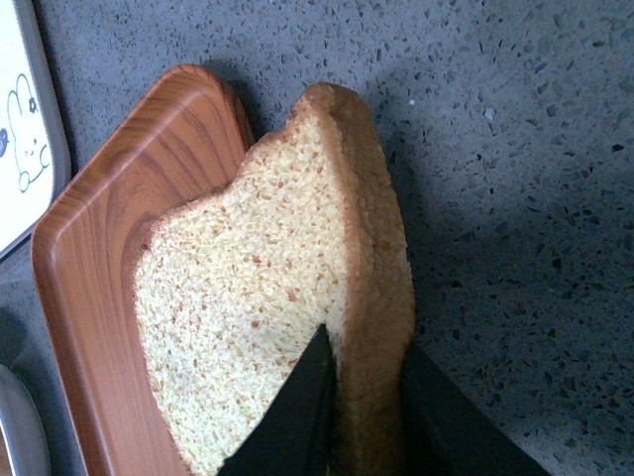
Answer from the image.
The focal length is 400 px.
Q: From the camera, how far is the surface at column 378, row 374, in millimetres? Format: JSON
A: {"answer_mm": 77}
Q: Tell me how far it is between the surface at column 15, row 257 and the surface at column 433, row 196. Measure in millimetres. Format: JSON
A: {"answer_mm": 344}
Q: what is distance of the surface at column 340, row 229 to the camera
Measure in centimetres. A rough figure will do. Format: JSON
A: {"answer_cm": 8}
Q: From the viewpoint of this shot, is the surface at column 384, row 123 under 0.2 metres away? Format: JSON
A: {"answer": true}
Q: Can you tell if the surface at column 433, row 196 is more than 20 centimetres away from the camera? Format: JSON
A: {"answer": false}
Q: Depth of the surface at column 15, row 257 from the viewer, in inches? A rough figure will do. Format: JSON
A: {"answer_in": 12}
